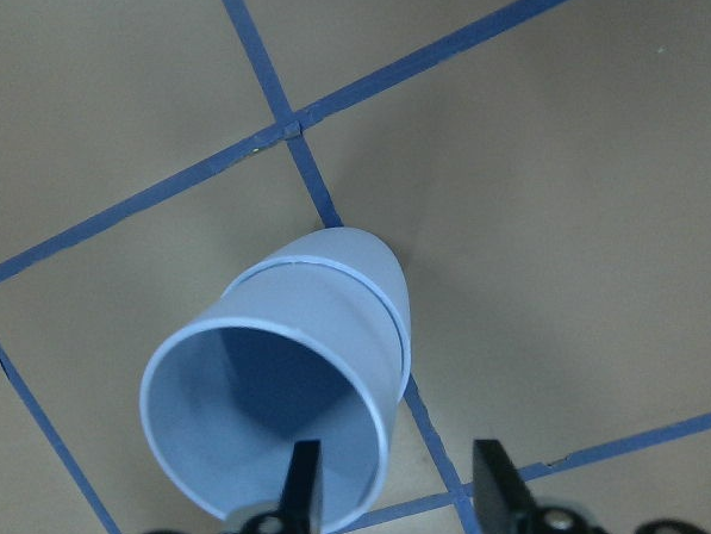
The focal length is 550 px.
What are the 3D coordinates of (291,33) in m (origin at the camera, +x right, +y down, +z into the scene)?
(-0.032, -0.116, 0.278)

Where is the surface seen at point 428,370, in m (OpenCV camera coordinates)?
(0.042, 0.059, 0.318)

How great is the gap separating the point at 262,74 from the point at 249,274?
0.390 ft

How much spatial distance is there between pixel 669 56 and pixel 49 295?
36.5cm

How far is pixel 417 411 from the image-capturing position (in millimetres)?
327

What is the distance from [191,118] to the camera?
0.298m

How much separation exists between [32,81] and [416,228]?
0.741ft

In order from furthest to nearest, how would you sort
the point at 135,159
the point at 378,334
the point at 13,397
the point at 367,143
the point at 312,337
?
1. the point at 13,397
2. the point at 135,159
3. the point at 367,143
4. the point at 378,334
5. the point at 312,337

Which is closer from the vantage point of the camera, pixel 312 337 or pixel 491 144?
pixel 312 337

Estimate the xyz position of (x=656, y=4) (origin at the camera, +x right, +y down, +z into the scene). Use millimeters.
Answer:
(137, -119, 251)

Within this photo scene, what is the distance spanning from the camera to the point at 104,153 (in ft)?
1.019

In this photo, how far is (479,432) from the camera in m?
0.324

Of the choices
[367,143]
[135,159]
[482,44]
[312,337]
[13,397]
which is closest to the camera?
[312,337]

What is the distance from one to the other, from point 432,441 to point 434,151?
0.170m

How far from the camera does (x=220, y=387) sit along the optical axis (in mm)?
217

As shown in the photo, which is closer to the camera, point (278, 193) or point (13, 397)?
point (278, 193)

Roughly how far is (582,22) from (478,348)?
0.563 ft

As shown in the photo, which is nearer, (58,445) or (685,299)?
(685,299)

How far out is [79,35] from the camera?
11.59 inches

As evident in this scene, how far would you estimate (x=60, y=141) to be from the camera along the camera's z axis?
0.312 m

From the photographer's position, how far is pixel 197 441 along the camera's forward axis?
0.661 ft

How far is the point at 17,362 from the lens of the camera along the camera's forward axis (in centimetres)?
36.2

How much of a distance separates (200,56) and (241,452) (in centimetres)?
19.9
